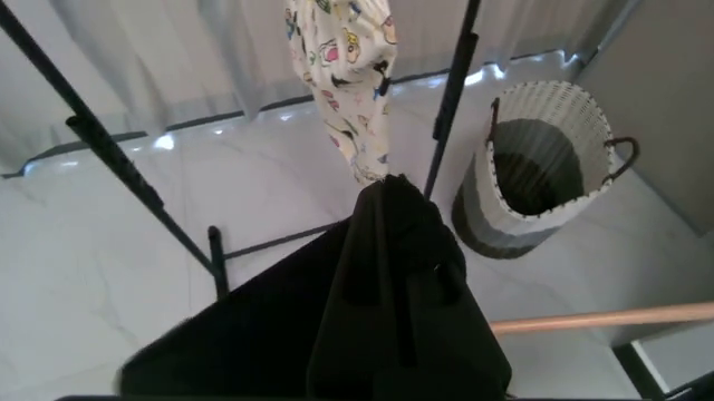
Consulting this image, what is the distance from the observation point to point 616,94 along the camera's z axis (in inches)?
56.95

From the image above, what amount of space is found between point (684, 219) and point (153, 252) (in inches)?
75.71

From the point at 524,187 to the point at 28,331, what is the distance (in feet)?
5.606

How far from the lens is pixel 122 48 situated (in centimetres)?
124.1

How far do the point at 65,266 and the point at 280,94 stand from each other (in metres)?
1.026

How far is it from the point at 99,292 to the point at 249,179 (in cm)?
62.2

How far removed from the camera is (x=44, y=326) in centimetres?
110.7

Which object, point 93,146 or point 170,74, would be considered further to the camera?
point 170,74

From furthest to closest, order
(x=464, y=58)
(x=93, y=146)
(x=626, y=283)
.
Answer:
1. (x=626, y=283)
2. (x=464, y=58)
3. (x=93, y=146)

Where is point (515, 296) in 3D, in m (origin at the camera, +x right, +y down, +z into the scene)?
(0.526, 0.307, 1.184)

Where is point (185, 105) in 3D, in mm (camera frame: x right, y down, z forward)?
(-710, -412, 1507)

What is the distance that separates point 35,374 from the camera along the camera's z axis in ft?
3.401

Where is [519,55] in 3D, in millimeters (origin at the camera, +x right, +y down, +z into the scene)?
(816, -740, 1792)

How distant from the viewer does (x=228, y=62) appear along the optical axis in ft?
4.471

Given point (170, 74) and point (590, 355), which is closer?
point (590, 355)

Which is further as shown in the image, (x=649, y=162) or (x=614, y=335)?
(x=649, y=162)

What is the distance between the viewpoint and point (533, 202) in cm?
130.4

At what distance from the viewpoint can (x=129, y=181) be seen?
2.346 feet

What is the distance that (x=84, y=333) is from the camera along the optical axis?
1100 mm

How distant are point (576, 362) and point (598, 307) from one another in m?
0.204

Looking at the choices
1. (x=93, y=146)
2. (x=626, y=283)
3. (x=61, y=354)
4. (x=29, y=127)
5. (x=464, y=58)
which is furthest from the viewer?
(x=29, y=127)

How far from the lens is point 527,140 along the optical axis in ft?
4.120

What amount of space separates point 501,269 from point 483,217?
12.83 inches
